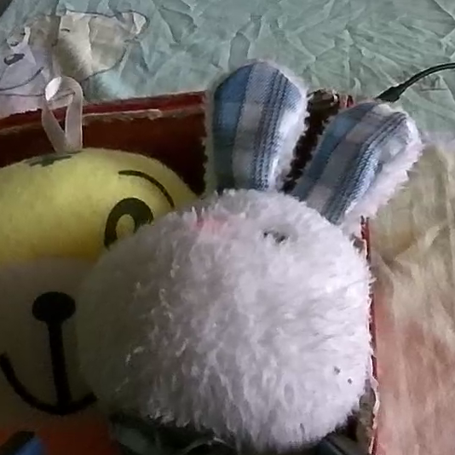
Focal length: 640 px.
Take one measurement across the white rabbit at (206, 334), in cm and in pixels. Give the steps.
True size ~ 7.7 cm
Edge pixels: (78, 311), (371, 365)
Size in the image = sqrt((371 - 78)**2 + (365 - 311)**2) = 298 px
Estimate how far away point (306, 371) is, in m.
0.141
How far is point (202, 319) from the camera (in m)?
0.139
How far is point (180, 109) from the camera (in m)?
0.234
